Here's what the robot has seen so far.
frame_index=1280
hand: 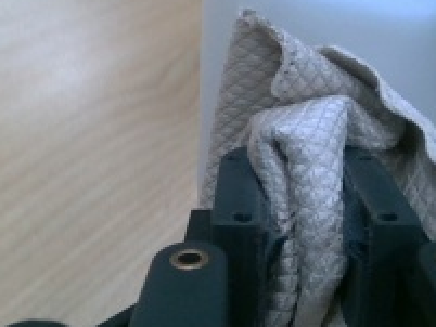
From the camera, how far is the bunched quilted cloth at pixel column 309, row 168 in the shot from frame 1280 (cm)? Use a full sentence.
The camera depth at the bunched quilted cloth at pixel column 309, row 168 in the shot from frame 1280 is 8.6 cm.

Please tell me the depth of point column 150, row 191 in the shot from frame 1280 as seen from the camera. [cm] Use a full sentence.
Along the camera's viewing axis, point column 150, row 191 in the shot from frame 1280 is 21.0 cm out.

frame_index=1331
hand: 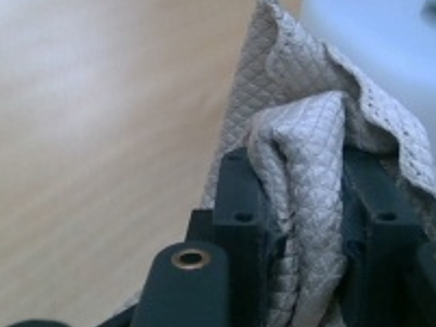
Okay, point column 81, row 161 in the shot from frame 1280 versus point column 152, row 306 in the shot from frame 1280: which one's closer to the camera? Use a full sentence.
In the depth comparison of point column 81, row 161 in the shot from frame 1280 and point column 152, row 306 in the shot from frame 1280, the closer one is point column 152, row 306 in the shot from frame 1280.

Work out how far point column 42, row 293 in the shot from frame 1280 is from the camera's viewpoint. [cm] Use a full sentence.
Measured from the camera, point column 42, row 293 in the shot from frame 1280 is 17.6 cm away.

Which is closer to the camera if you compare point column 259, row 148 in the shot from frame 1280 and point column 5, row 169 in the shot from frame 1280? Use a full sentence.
Between point column 259, row 148 in the shot from frame 1280 and point column 5, row 169 in the shot from frame 1280, the one that comes first in depth is point column 259, row 148 in the shot from frame 1280.

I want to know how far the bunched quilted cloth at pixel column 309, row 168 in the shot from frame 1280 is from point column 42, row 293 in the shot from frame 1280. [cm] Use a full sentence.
The distance separating the bunched quilted cloth at pixel column 309, row 168 in the shot from frame 1280 and point column 42, row 293 in the shot from frame 1280 is roughly 12.9 cm.

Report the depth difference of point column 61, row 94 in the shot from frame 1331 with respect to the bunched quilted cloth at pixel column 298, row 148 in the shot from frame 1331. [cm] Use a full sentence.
Relative to the camera, point column 61, row 94 in the shot from frame 1331 is deeper than the bunched quilted cloth at pixel column 298, row 148 in the shot from frame 1331 by 18.9 cm.

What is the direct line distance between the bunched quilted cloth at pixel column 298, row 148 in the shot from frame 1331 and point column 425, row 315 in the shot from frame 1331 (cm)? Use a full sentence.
The Euclidean distance from the bunched quilted cloth at pixel column 298, row 148 in the shot from frame 1331 to point column 425, row 315 in the shot from frame 1331 measures 3.5 cm.

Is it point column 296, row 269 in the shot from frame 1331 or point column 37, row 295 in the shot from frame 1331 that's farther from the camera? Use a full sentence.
Of point column 296, row 269 in the shot from frame 1331 and point column 37, row 295 in the shot from frame 1331, the more distant from the viewpoint is point column 37, row 295 in the shot from frame 1331.

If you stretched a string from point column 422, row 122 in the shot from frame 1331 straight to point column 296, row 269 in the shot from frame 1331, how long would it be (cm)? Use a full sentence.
The actual distance between point column 422, row 122 in the shot from frame 1331 and point column 296, row 269 in the shot from frame 1331 is close to 3.7 cm.

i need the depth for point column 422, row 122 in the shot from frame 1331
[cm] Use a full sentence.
The picture puts point column 422, row 122 in the shot from frame 1331 at a depth of 8.9 cm.

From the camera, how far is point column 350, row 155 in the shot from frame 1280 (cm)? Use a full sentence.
The camera is separated from point column 350, row 155 in the shot from frame 1280 by 9.5 cm.

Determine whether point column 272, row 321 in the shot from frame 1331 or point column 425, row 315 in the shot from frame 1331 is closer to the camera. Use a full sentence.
Looking at point column 272, row 321 in the shot from frame 1331 and point column 425, row 315 in the shot from frame 1331, what sits nearer the lens is point column 425, row 315 in the shot from frame 1331.

